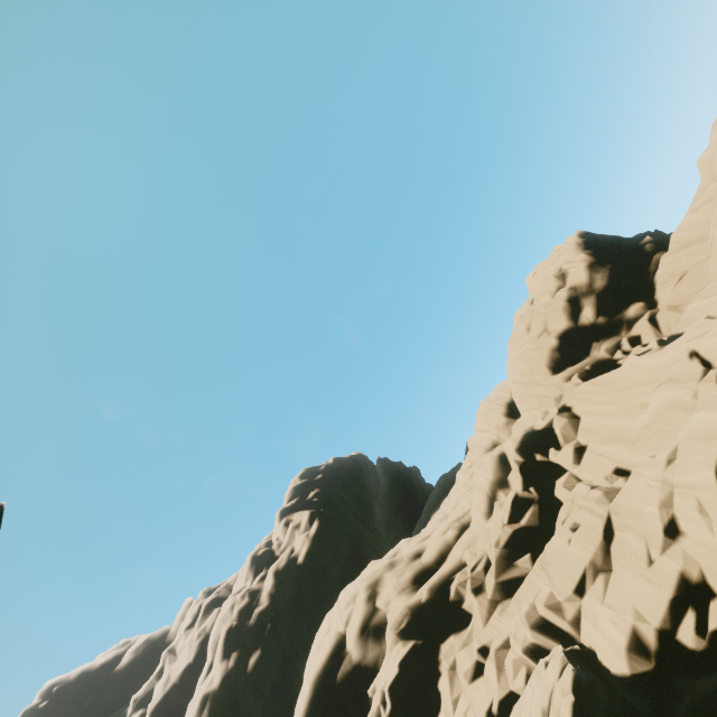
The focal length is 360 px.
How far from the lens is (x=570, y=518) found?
15922 millimetres

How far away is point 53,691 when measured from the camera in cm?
6662

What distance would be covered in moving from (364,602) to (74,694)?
81.8 m

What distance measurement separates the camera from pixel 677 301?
1906 centimetres

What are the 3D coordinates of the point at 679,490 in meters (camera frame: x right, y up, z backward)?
(9.54, -3.91, -10.66)

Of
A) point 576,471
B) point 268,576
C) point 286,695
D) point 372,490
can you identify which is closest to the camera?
point 576,471

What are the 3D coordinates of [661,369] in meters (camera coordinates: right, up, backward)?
(12.36, -0.43, -14.62)

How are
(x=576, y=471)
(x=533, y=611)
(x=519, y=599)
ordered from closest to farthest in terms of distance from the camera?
(x=533, y=611) < (x=519, y=599) < (x=576, y=471)

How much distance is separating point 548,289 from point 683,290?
8.91m

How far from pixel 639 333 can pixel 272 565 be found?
150ft

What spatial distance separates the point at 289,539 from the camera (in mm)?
47844

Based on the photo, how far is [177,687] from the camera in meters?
51.5

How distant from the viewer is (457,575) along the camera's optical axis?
2011 cm

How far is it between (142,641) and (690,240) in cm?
10238

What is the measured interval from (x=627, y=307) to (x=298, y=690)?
1784 inches

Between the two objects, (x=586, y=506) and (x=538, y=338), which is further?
(x=538, y=338)

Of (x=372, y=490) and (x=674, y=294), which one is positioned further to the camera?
(x=372, y=490)

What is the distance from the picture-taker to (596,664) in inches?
473

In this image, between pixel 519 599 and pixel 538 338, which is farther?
pixel 538 338

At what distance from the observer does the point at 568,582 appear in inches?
535

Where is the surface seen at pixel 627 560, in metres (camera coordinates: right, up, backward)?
(8.89, -6.67, -11.83)

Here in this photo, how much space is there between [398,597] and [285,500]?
38127 millimetres

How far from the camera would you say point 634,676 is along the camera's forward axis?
33.7ft
